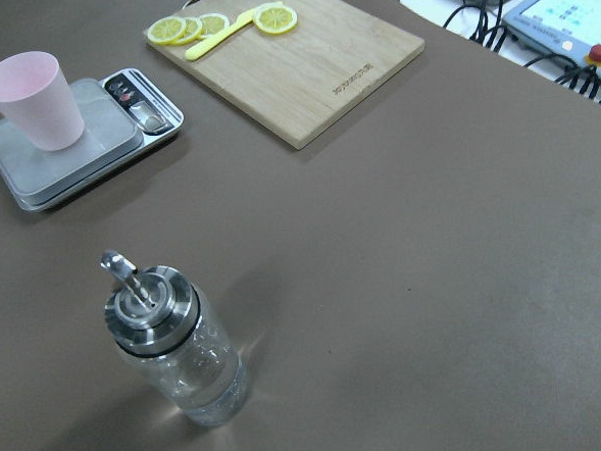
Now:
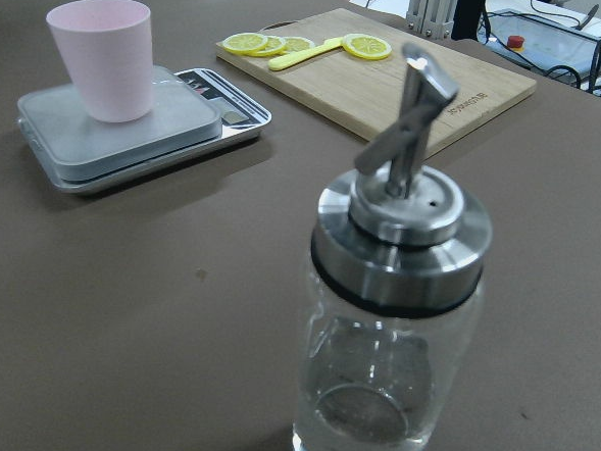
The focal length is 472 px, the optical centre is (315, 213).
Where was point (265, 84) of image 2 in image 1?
[187, 72]
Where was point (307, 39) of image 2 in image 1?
[223, 15]
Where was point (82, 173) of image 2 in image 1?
[38, 198]
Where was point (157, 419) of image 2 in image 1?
[103, 371]
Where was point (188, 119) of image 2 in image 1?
[112, 137]
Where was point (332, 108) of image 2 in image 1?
[236, 99]
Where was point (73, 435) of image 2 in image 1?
[55, 384]
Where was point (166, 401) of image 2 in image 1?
[108, 359]
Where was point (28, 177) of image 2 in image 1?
[5, 196]
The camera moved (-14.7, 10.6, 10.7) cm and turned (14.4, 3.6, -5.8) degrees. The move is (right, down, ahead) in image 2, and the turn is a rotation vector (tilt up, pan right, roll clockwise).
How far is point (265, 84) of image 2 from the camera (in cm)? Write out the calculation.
Match in image 1: (187, 72)
Lens distortion: small
Corrected for the turn = (187, 72) rotated by (-14.4, -3.6, 5.8) degrees = (170, 180)
Parallax in y = 180 - 84 = 96 px
Pixels from centre = 180 - 213 = -33 px
Depth = (focal length · move down - pixels from centre · move ahead) / parallax = (472 · 10.6 - (-33) · 10.7) / 96 = (5003.2 - (-353.1)) / 96 = 5356.3 / 96 = 55.8 cm
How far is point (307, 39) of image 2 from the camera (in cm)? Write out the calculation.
Match in image 1: (223, 15)
Lens distortion: small
Corrected for the turn = (223, 15) rotated by (-14.4, -3.6, 5.8) degrees = (213, 133)
Parallax in x = 213 - 307 = -94 px
Pixels from centre = 213 - 315 = -102 px
Depth = (focal length · move right - pixels from centre · move ahead) / parallax = (472 · (-14.7) - (-102) · 10.7) / (-94) = (-6938.4 - (-1091.4)) / (-94) = -5847 / (-94) = 62.2 cm
